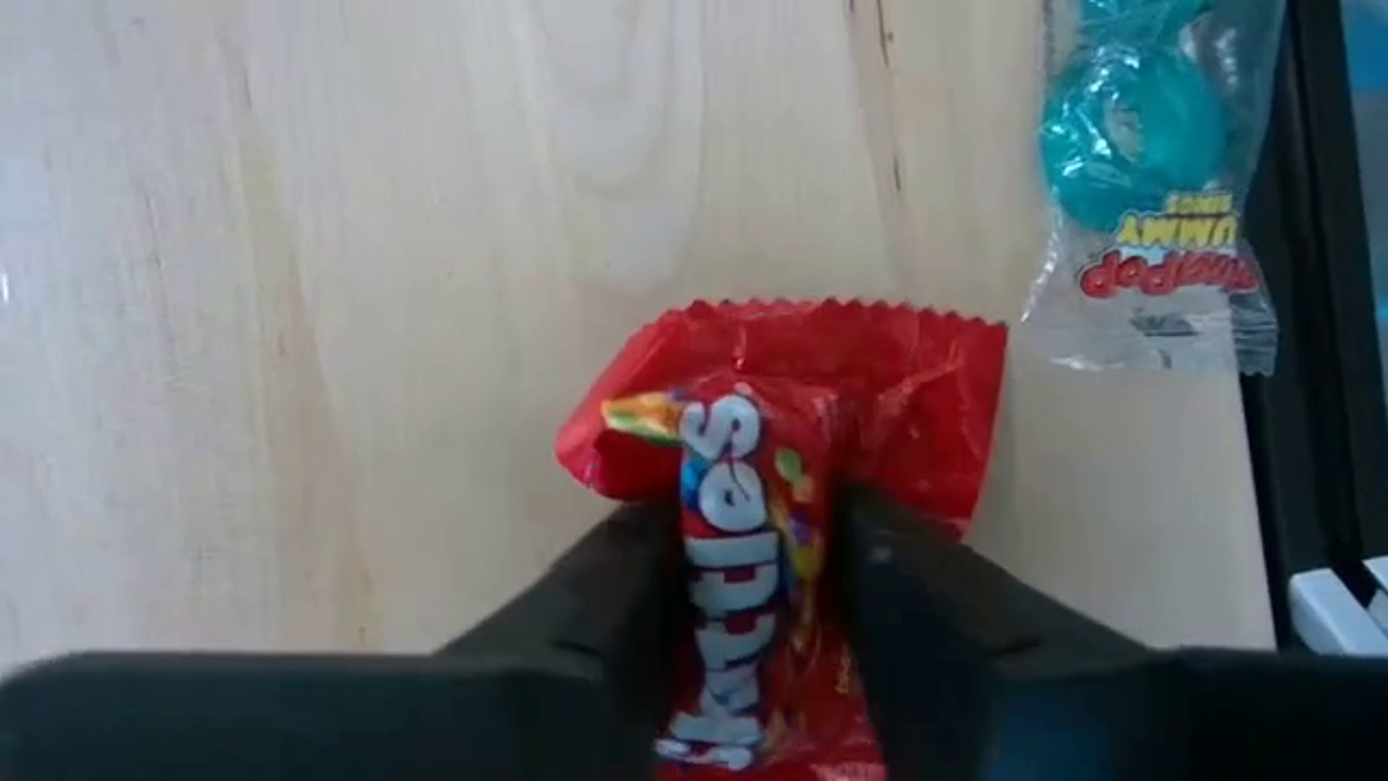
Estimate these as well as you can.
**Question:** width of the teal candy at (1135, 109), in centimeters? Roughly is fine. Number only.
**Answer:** 2

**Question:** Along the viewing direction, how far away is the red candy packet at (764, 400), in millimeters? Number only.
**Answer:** 81

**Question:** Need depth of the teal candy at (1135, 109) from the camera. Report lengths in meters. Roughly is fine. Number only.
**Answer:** 0.09

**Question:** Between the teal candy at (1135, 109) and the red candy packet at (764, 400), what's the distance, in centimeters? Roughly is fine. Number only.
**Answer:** 6

